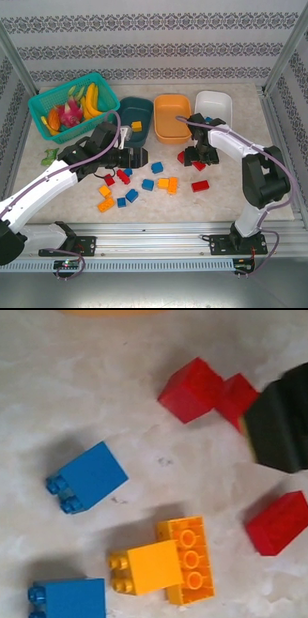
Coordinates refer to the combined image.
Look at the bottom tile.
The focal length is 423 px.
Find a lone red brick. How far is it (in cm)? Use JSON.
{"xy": [279, 522], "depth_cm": 36.8}
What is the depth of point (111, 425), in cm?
32.4
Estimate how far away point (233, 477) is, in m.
0.38
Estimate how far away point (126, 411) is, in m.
0.33
